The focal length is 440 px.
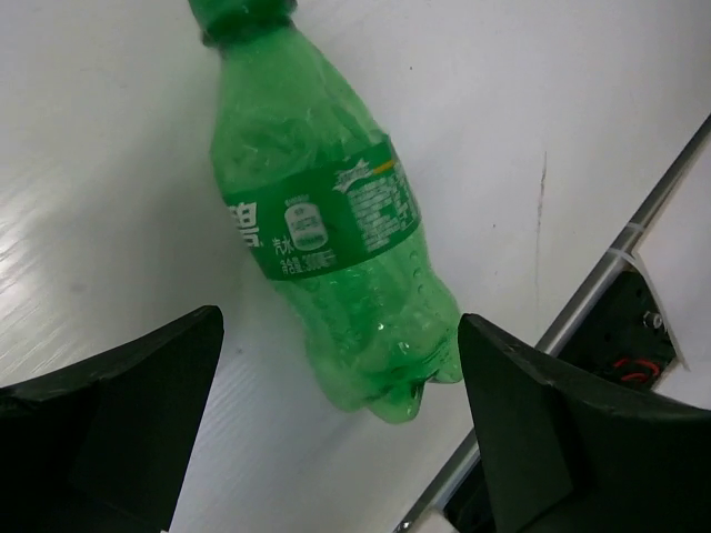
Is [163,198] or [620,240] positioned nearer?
[163,198]

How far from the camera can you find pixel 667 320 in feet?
1.045

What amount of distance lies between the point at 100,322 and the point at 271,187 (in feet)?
0.270

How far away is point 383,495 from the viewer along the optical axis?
0.738 feet

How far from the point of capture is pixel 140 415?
0.095 meters

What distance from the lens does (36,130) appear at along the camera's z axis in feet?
0.452

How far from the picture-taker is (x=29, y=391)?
7.5 cm

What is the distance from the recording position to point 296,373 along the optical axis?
0.192 meters

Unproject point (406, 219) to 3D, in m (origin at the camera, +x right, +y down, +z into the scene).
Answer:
(0.016, -0.017, 0.142)

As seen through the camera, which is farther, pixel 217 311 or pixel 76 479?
pixel 217 311

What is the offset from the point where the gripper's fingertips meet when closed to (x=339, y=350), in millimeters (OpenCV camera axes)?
(0, 11, 4)

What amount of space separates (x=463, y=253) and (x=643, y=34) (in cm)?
19.7

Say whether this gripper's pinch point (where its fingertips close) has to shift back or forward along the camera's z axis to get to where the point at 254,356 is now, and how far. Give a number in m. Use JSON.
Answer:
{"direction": "forward", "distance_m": 0.033}

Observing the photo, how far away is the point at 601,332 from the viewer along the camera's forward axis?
0.279 m

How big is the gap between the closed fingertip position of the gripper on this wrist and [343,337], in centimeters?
0.6

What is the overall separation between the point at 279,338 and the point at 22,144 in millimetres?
112

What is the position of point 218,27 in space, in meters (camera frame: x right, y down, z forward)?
(-0.044, -0.078, 0.138)

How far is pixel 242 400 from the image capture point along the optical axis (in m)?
0.182

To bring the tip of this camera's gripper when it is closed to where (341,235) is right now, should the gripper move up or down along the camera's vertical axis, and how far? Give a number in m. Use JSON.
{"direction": "up", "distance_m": 0.027}

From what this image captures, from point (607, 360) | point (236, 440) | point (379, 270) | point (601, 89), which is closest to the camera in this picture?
point (379, 270)

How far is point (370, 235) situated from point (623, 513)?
9.2 centimetres

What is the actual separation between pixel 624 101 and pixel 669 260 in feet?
0.403

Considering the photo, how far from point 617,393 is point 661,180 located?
0.298 m

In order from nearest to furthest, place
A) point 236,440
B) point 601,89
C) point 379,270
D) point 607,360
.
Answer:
point 379,270, point 236,440, point 601,89, point 607,360

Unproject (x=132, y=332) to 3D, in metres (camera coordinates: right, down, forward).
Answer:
(-0.082, 0.023, 0.159)

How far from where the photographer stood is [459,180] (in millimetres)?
221

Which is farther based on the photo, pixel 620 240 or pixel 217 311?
pixel 620 240
